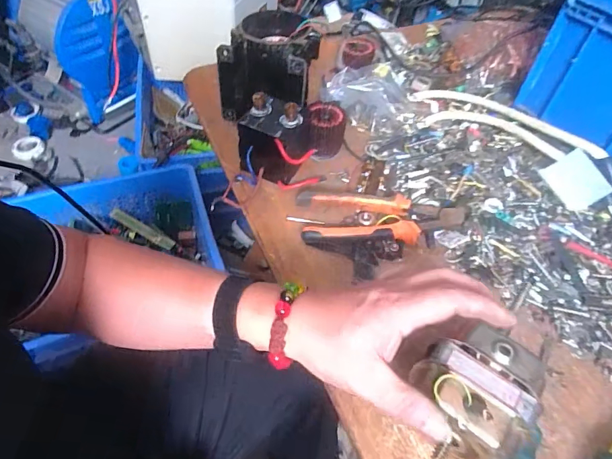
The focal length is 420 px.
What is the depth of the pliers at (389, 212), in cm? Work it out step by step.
Edges: (286, 217), (464, 219)
Physical span across the line of sight ≈ 20.6 cm
Span in the image = √((464 − 286)² + (219 − 217)²) = 178 px
Depth = focal length × physical span / span in the image = 420 × 20.6 / 178 = 48.6 cm
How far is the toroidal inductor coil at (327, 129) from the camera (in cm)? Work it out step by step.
Edges: (326, 101), (326, 158)
Physical span across the line of sight ≈ 7.8 cm
Span in the image = 158 − 101 = 57 px
Depth = focal length × physical span / span in the image = 420 × 7.8 / 57 = 57.5 cm
